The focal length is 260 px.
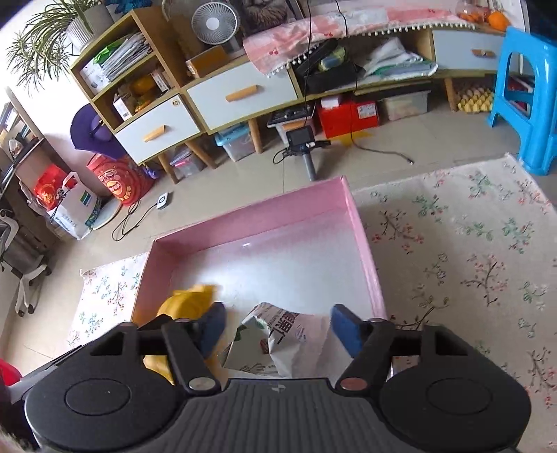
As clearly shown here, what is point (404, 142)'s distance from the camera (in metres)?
0.79

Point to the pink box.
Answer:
(362,244)

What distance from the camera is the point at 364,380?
0.06 metres

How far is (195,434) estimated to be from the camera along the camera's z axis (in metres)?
0.04

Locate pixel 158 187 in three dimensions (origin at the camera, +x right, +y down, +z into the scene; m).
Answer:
(-0.624, -0.301, 1.206)

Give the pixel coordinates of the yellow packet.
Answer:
[188,303]

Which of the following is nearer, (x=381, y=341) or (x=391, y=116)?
(x=381, y=341)

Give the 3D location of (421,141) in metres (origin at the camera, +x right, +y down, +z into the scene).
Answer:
(0.505, -0.374, 0.767)

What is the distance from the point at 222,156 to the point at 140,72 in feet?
1.89

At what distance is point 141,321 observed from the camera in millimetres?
253

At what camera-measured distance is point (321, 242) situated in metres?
0.27

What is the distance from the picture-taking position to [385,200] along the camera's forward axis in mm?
272

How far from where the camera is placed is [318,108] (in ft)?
2.85

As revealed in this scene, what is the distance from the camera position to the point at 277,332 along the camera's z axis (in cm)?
17.0

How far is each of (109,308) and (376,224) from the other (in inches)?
15.77

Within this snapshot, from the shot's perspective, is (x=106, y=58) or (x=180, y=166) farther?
(x=180, y=166)

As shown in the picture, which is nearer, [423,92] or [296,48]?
[296,48]

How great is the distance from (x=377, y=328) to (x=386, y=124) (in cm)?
101.8

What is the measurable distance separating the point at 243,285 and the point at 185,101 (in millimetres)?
844

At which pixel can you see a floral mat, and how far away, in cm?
(469, 244), 20.5 cm
